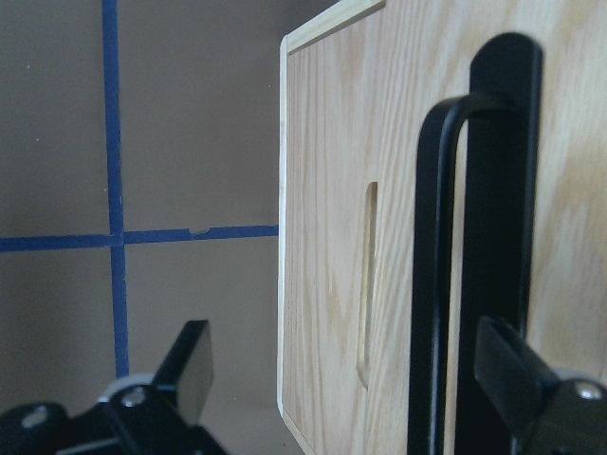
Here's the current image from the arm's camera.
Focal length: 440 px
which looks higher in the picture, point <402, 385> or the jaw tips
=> The jaw tips are higher in the picture.
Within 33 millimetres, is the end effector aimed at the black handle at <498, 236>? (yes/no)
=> no
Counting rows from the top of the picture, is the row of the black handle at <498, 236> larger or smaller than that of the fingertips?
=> The row number is smaller for the black handle at <498, 236>.
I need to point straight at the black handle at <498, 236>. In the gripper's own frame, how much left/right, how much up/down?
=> It's 5.8 centimetres right and 3.3 centimetres up in the gripper's frame.
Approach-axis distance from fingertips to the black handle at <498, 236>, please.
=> 1.6 centimetres from the fingertips.
